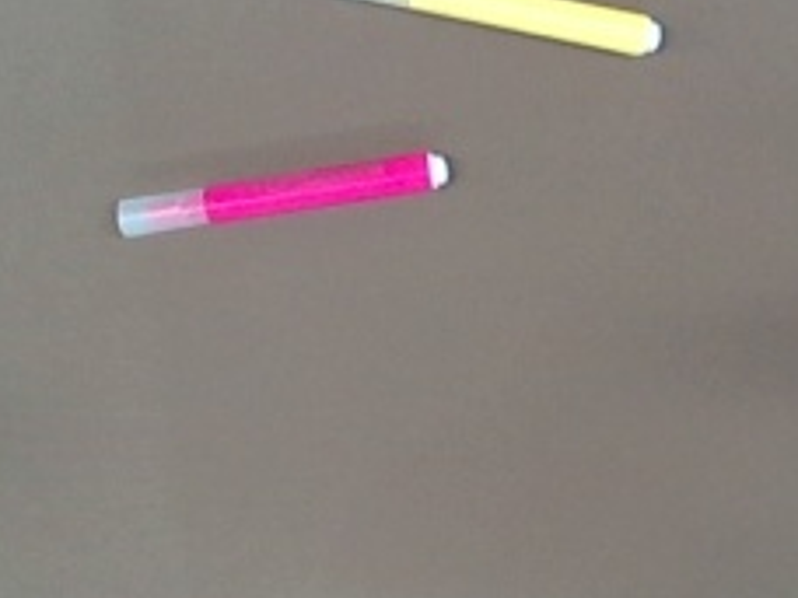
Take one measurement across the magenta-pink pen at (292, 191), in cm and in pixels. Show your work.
Actual size ≈ 13.7 cm
Endpoints: (116, 218), (449, 168)
Size in the image = √((449 - 116)² + (218 - 168)²) = 337 px
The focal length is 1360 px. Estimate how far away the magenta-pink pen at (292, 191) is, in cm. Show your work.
Depth = focal length · actual size / size in the image = 1360 · 13.7 / 337 = 55.3 cm
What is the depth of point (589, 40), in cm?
53.0
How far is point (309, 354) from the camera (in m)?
0.57
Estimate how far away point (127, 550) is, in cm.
60.4
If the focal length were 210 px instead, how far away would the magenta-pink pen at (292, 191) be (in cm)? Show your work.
Depth = focal length · actual size / size in the image = 210 · 13.7 / 337 = 8.5 cm
